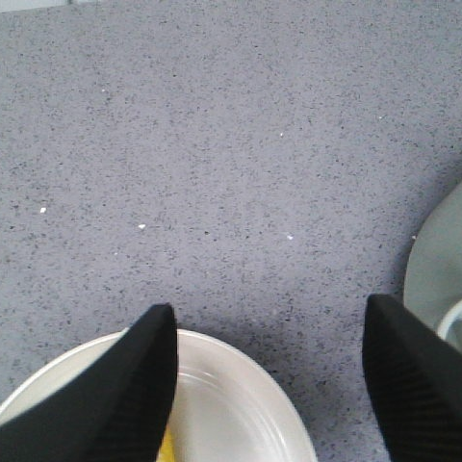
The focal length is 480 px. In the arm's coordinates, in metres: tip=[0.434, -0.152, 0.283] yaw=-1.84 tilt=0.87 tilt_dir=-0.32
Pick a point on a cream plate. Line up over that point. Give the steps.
Cream plate: at (233, 414)
Going straight down, the gripper lands at: (241, 412)
Gap right in the image ≈ -0.005 m
Gap up in the image ≈ 0.000 m
Image right, in the arm's axes = (cos(yaw), sin(yaw)) = (cos(-1.84), sin(-1.84)) = (-0.266, -0.964)
Image up, in the arm's axes = (-sin(yaw), cos(yaw)) = (0.964, -0.266)
Move = gap right · image right + gap up · image up = -0.005 · (-0.266, -0.964) + 0.000 · (0.964, -0.266) = (0.001, 0.005) m
Goal = tip + move = (0.434, -0.152) + (0.001, 0.005) = (0.435, -0.147) m
Distance to move = √(0.001² + 0.005²) = 0.005 m
Lined up already (within 0.02 m)? 0.005 < 0.02, so yes
